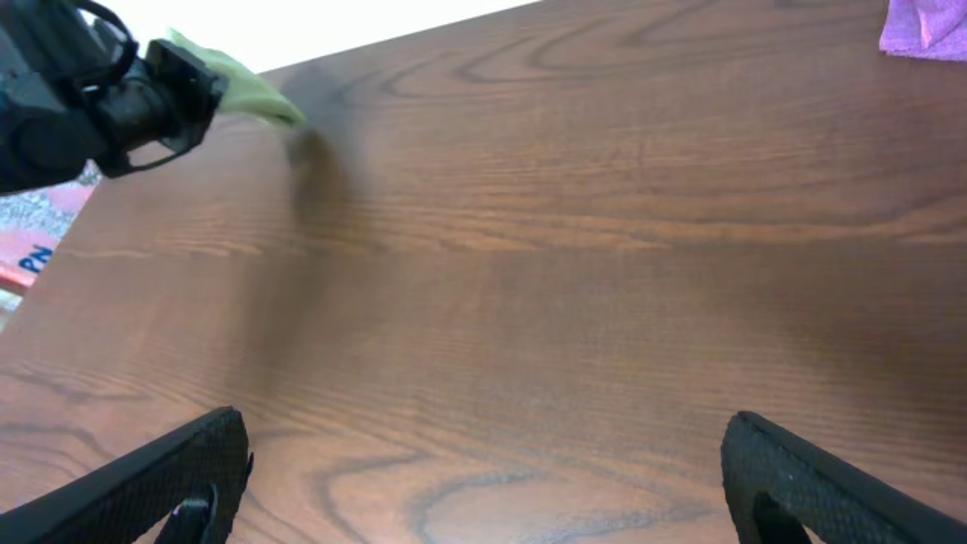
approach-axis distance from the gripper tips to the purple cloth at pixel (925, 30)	31 cm
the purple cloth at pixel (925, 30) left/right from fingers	Right: 31 cm
